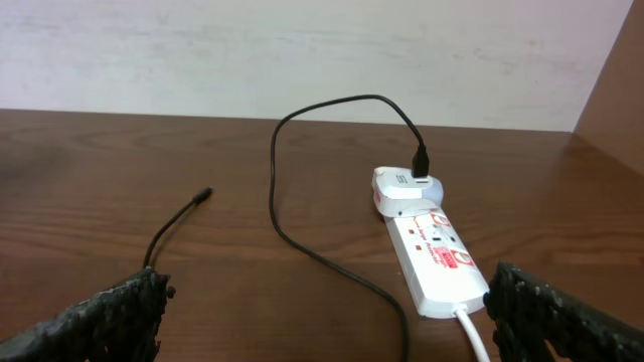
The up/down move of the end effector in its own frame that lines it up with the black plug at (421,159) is 51 millimeters down.
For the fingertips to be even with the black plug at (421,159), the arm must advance 247 millimeters.
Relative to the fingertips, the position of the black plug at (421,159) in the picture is higher.
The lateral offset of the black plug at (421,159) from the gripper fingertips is 105 millimeters right.
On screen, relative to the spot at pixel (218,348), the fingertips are higher.
